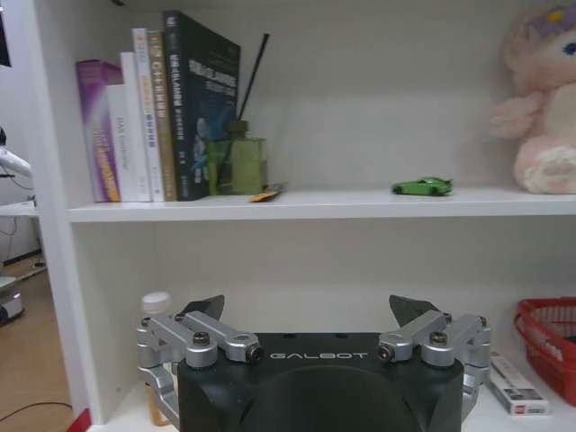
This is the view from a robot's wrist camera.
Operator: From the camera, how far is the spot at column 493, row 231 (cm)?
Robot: 67.0
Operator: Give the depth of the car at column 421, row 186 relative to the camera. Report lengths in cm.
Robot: 48.9
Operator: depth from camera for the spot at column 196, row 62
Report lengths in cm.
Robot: 51.6
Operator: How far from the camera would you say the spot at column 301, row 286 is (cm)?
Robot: 72.8
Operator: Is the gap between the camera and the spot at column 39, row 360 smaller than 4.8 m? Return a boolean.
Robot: true
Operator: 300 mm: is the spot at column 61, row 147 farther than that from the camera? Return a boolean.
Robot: true
